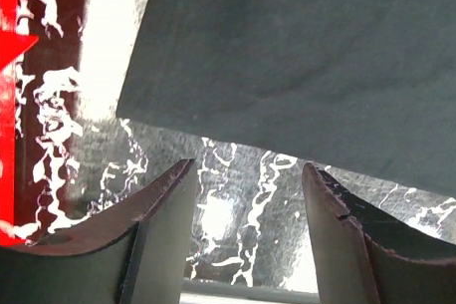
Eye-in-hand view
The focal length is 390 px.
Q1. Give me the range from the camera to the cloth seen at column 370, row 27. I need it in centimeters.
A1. approximately 22.2 cm

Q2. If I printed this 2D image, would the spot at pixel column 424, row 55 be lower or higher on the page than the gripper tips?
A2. higher

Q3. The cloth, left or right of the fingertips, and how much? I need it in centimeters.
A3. right 6.8 cm

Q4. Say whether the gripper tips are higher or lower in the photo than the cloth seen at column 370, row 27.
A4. lower

